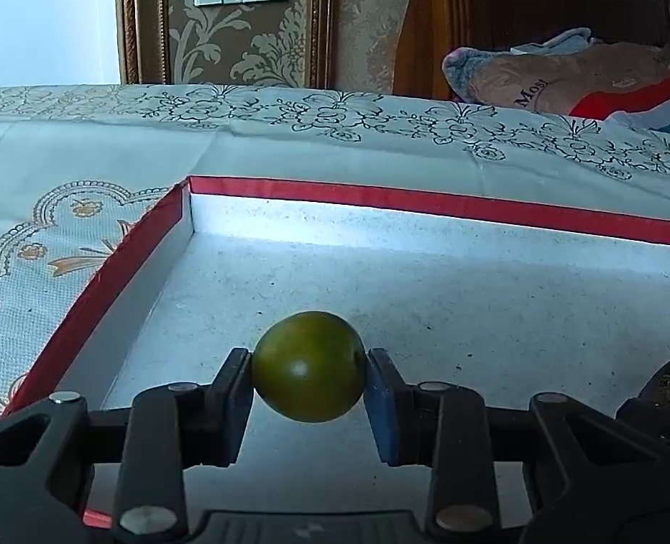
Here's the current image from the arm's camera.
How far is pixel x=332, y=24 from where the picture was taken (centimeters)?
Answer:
About 95.0 centimeters
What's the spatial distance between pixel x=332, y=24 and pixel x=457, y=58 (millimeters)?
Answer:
About 271 millimeters
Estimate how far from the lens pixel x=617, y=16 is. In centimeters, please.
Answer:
About 160.7 centimeters
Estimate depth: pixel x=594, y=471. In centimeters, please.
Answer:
About 6.9 centimeters
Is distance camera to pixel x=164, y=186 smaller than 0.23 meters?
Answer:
No
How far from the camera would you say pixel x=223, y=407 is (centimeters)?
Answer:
About 10.9 centimeters
